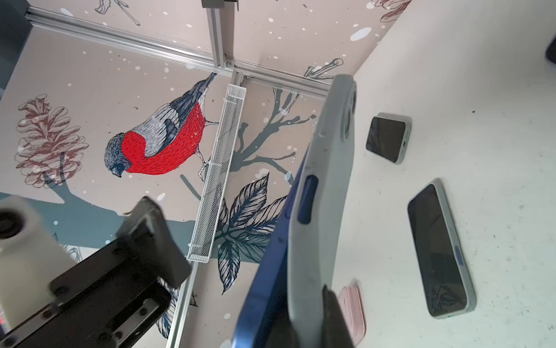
The distance from the camera to the point at <40, 10> exceeds that to the point at <525, 177> by 58.2 centimeters.
The depth of the pale grey phone case at <321, 204> is 10.9 centimeters.
Between the point at <432, 259> and the point at <345, 81>, the lens is nearest to the point at <345, 81>.
Seen from the camera, the point at <137, 298> lies at a depth of 24.1 centimeters.
The distance from the camera to the point at <125, 71> comes out to 85.9 centimeters.
The straight-line distance between the pale grey phone case at <321, 204> and the point at <432, 259> is 31.2 centimeters.
